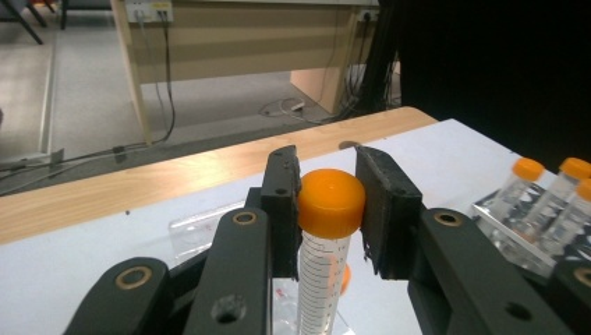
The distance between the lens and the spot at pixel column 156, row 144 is 1.6 m.
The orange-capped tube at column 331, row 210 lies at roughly 0.1 m from the camera.
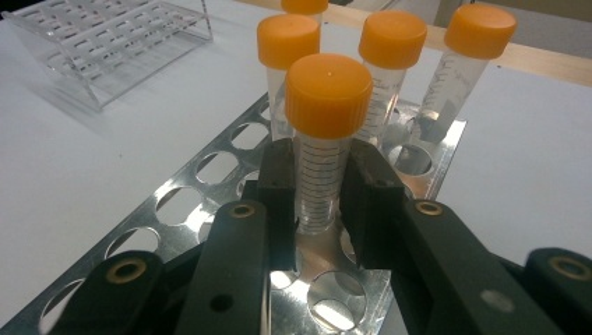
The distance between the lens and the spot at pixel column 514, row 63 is 0.3 m.
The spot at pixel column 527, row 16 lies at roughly 1.7 m from the camera.
